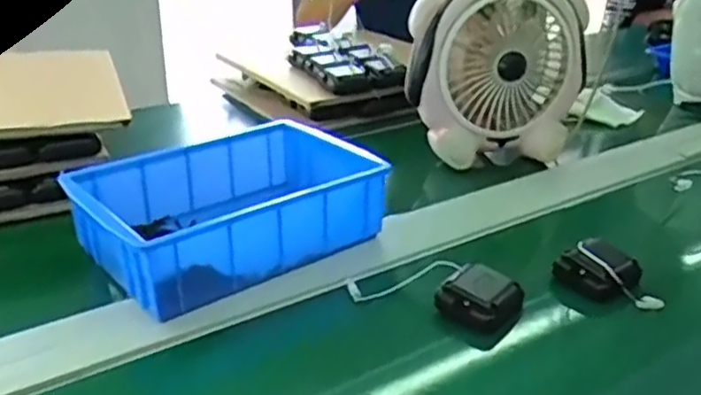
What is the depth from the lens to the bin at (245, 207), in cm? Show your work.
Opposite edges: (82, 247), (391, 165)
Real span parallel to the image plane ≈ 34.7 cm
Span in the image = sqrt((391 - 82)^2 + (247 - 165)^2) = 320 px
Focal length ≈ 690 px
Distance = focal length * real span / span in the image = 690 * 34.7 / 320 = 74.8 cm
